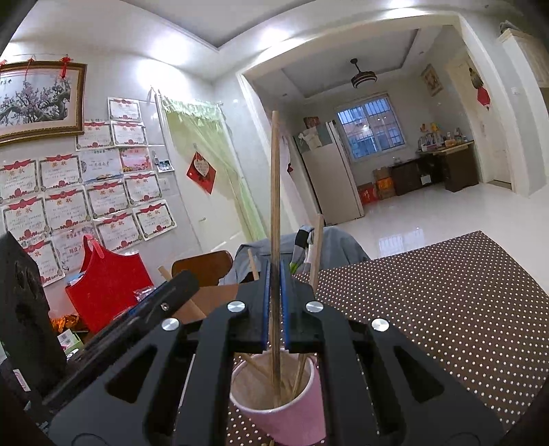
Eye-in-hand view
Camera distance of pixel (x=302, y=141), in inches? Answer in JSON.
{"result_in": 129.6}
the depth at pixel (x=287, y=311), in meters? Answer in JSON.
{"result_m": 0.079}
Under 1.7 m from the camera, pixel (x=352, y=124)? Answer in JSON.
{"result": false}
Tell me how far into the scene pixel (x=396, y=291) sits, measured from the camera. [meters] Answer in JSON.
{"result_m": 0.318}
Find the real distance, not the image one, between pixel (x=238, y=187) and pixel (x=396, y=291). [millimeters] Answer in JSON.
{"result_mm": 2061}
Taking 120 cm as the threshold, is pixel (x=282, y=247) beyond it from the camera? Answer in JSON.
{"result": false}
